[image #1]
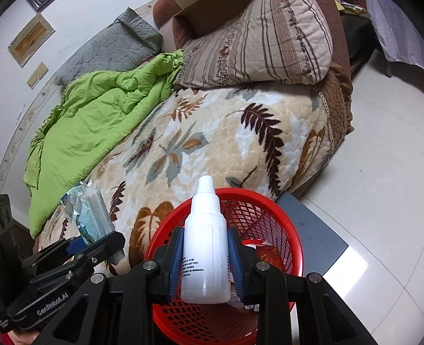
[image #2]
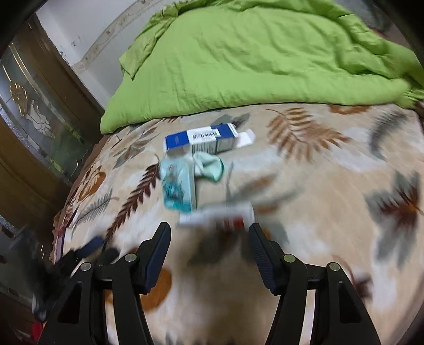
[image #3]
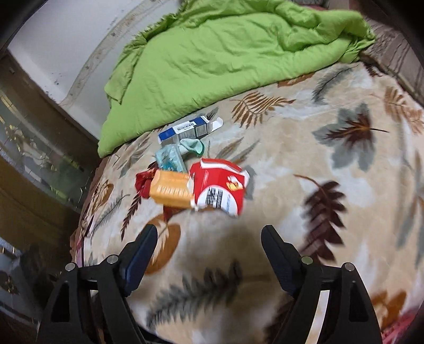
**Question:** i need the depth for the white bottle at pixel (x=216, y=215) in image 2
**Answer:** 187 mm

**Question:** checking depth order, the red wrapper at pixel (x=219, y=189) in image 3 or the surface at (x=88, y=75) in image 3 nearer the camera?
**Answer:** the red wrapper at pixel (x=219, y=189) in image 3

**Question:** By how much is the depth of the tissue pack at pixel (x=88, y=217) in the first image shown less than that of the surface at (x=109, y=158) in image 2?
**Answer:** 340 mm

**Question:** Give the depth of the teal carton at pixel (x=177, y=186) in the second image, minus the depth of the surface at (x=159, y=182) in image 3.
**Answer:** -37 mm

